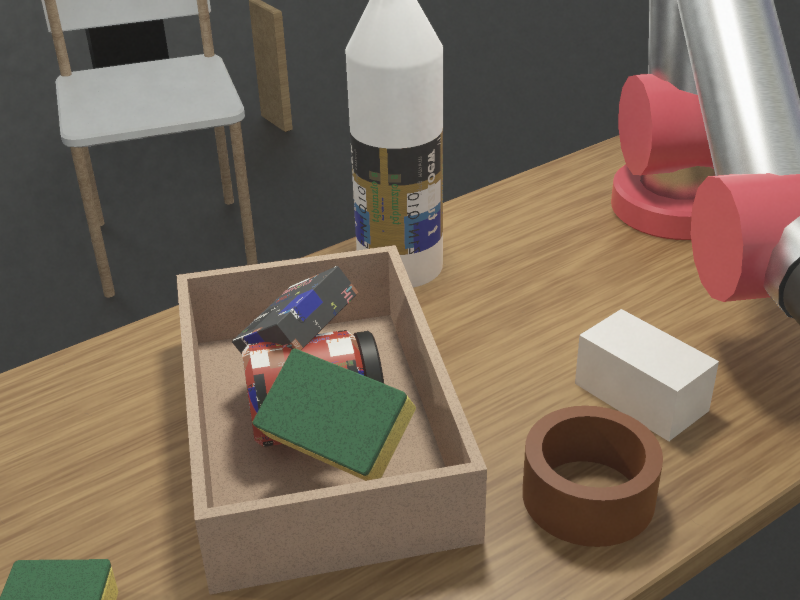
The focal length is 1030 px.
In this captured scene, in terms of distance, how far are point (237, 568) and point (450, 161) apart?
8.637 ft

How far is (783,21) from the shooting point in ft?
13.746

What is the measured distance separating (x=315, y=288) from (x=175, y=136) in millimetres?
2764

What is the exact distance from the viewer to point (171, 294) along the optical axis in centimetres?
267.9

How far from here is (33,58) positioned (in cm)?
404.7

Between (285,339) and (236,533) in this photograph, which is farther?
(285,339)

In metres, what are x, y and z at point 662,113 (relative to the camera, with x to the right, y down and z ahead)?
(0.261, -0.186, 1.021)

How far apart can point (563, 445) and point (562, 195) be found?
0.437m

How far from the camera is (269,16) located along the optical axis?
10.637 ft

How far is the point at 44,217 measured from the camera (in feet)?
9.914

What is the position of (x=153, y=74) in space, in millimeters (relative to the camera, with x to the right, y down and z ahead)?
(-650, -595, 2707)

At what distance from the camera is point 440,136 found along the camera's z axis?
958mm

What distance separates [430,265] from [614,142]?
1.253 ft

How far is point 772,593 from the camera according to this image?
6.081 feet

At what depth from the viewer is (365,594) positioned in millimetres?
716

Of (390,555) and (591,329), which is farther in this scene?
(591,329)

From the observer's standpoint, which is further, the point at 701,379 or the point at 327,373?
the point at 701,379
